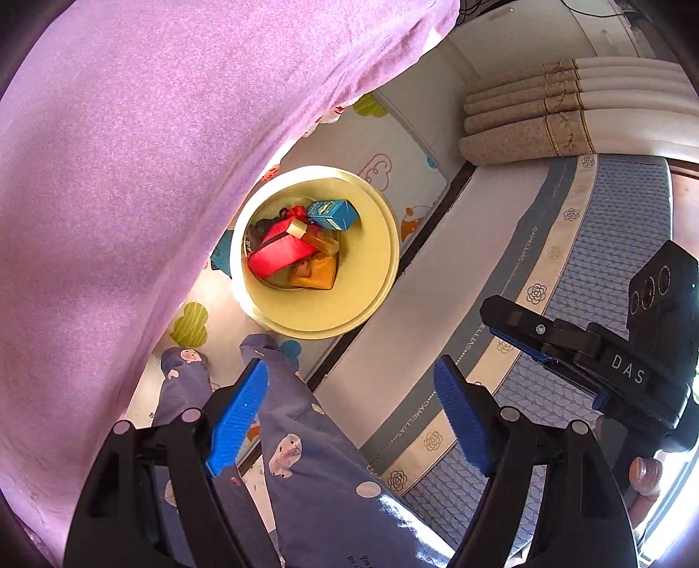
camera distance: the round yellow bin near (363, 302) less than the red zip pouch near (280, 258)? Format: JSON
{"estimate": true}

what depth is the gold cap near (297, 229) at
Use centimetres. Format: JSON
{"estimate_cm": 55.4}

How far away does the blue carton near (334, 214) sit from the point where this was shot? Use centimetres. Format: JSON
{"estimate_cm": 49.9}

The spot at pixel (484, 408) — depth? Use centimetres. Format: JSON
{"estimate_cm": 7.6}

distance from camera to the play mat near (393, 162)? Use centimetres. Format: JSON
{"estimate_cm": 70.6}

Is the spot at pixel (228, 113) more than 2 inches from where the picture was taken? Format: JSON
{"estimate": true}

